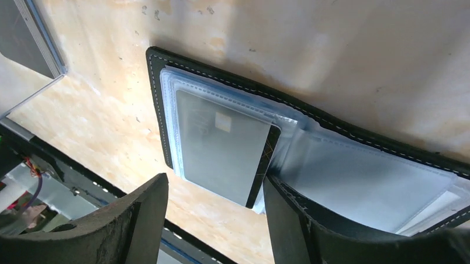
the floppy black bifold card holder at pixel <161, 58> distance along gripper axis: 1.1 inches.
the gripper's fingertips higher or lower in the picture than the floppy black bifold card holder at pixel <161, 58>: Lower.
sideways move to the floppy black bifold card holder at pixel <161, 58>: Left by 1.0 inches.
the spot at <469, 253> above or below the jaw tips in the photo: Below.
